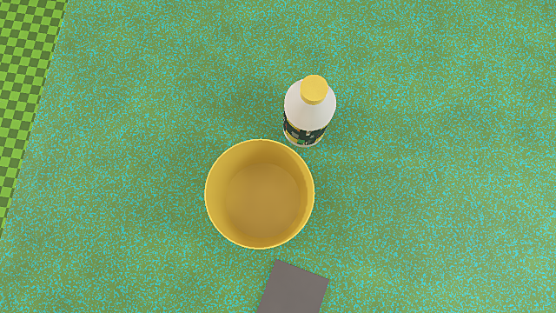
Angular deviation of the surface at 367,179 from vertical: 90 degrees
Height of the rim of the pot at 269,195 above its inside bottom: 10.2 centimeters
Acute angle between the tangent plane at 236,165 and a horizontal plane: 82 degrees
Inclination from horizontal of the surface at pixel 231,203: 0 degrees
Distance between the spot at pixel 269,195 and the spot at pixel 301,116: 14.6 centimeters
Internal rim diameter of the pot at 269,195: 12.3 centimeters
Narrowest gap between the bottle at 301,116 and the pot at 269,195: 2.9 centimeters
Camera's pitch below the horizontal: 79 degrees
